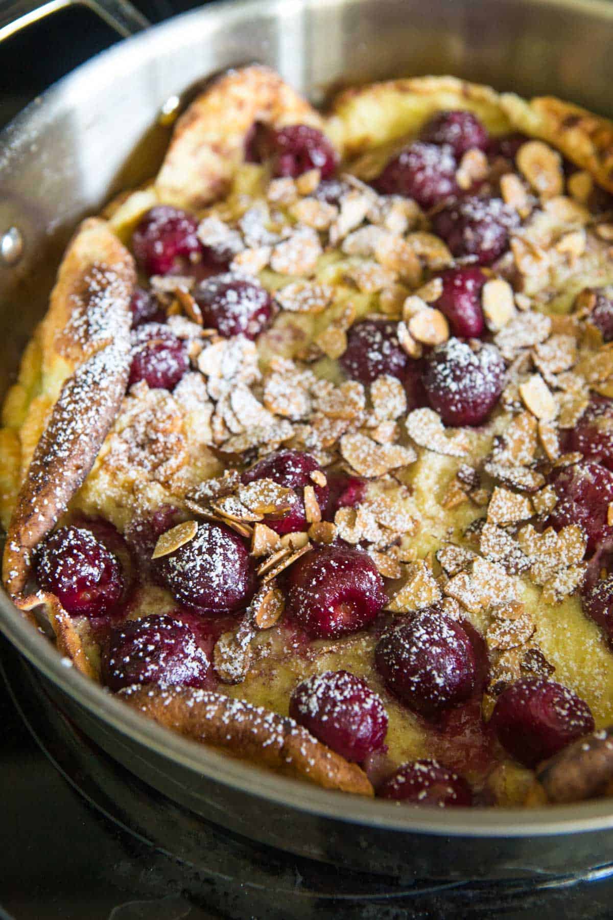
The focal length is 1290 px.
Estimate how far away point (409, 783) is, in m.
0.255
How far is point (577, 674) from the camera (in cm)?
28.2
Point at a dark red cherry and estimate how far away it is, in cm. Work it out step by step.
Position in the image: (154, 654)
Edge pixels: (103, 654), (206, 656)
Span in pixels = √((206 − 103)² + (656 − 654)²) = 103 px
Real span ≈ 2.2 cm
Depth = focal length × real span ÷ span in pixels = 1290 × 2.2 ÷ 103 = 27.6 cm
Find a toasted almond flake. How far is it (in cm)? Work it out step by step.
Position in the image: (374, 455)
Edge pixels: (340, 449), (414, 462)
Span in pixels = √((414 − 340)² + (462 − 449)²) = 75 px
Real span ≈ 1.8 cm
Depth = focal length × real span ÷ span in pixels = 1290 × 1.8 ÷ 75 = 31.0 cm
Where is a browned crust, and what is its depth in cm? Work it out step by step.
Position in the image: (249, 734)
Edge pixels: (127, 688), (372, 789)
Span in pixels = √((372 − 127)² + (789 − 688)²) = 265 px
Real span ≈ 5.3 cm
Depth = focal length × real span ÷ span in pixels = 1290 × 5.3 ÷ 265 = 25.8 cm
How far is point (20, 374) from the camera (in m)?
0.354
